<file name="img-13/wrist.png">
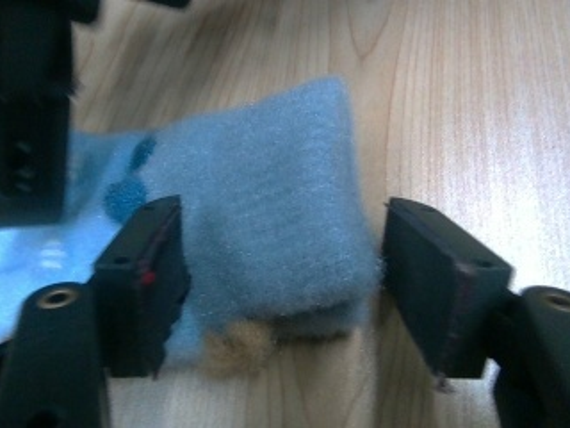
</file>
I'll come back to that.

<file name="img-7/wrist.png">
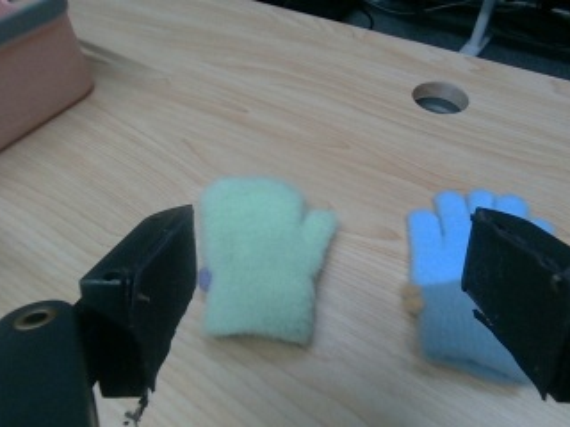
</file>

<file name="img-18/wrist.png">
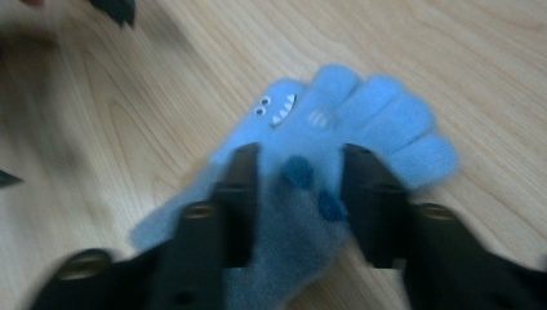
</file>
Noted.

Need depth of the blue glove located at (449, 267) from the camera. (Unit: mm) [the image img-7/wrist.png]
227
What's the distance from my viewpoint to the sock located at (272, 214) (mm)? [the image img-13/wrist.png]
101
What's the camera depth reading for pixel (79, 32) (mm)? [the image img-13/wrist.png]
187
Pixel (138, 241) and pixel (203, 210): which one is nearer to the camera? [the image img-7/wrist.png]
pixel (138, 241)
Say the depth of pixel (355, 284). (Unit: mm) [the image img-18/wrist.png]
118
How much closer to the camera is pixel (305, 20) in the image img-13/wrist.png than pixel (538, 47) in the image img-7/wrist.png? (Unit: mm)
1343
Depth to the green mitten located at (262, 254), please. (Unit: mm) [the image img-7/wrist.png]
225
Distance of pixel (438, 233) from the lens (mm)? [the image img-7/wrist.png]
245
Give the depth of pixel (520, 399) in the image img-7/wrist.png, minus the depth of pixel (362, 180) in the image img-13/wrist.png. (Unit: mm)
66
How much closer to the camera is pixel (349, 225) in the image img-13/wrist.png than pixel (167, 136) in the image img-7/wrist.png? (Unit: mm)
233
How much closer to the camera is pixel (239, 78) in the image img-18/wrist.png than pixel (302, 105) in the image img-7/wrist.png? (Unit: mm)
184
